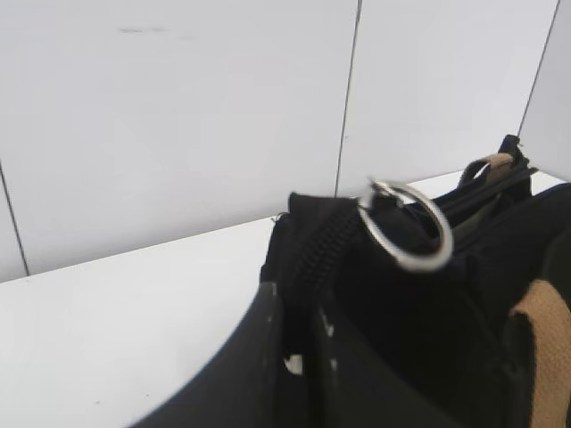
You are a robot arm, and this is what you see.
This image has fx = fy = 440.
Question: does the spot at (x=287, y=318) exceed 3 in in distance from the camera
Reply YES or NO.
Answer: YES.

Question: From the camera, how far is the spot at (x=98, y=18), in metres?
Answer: 0.379 m.

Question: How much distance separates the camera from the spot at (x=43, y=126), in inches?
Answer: 15.8 in.

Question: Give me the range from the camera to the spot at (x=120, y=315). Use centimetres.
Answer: 40.7 cm.

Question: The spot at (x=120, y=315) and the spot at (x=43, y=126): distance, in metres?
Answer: 0.187 m.

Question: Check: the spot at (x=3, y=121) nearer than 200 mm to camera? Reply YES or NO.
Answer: NO.

